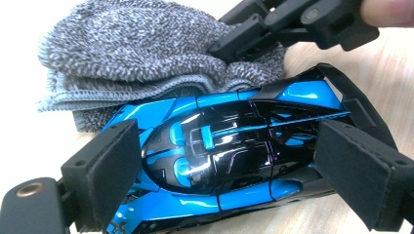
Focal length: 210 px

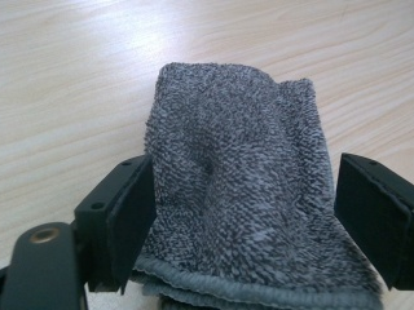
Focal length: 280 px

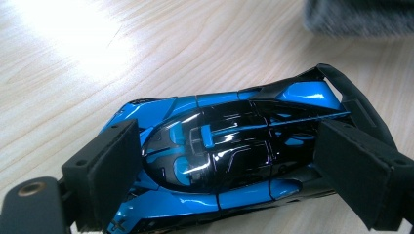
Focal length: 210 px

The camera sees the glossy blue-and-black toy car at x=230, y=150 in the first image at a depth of four inches.
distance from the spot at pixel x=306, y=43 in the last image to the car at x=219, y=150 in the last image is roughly six inches
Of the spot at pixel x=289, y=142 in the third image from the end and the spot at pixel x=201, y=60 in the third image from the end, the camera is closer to the spot at pixel x=289, y=142 in the third image from the end.
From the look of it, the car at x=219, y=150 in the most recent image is four inches from the camera.
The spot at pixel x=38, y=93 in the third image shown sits six inches from the camera.
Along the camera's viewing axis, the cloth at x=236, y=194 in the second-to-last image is four inches out.
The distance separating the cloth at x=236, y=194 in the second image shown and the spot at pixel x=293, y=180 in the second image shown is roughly one inch.
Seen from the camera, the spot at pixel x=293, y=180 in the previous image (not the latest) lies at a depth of four inches.
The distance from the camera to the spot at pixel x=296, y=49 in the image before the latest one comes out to nine inches.
